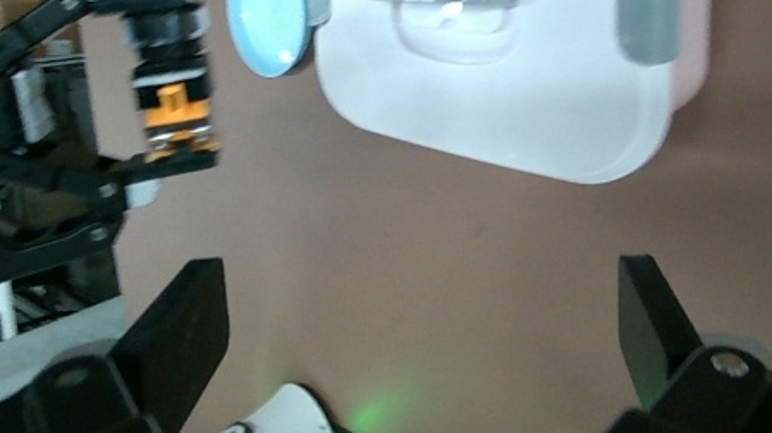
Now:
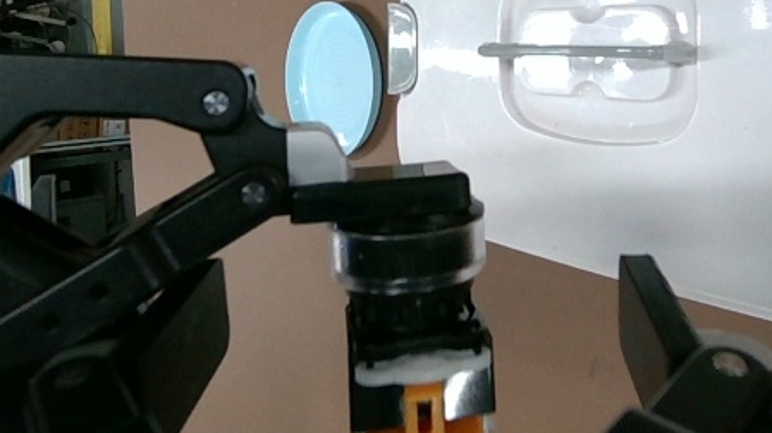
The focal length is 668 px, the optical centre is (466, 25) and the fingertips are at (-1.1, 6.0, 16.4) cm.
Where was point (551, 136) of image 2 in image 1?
[425, 58]
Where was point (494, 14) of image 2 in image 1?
out of view
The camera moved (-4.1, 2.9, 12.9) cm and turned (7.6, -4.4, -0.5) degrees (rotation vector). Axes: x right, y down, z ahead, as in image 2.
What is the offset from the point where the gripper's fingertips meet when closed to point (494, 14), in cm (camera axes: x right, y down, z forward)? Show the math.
In image 1: out of view, so can't triangulate
Depth ≈ 40.5 cm
Right of the camera = (x − centre x) × depth / focal length = (494 − 466) × 40.5 / 668 = 1.7 cm
Down from the camera = (y − centre y) × depth / focal length = (14 − 25) × 40.5 / 668 = -0.7 cm
Offset = (right, down, depth) − fingertips = (1.7, -0.7, 40.5) − (-1.1, 6.0, 16.4) = (2.8, -6.7, 24.1) cm
Between the fingers? no
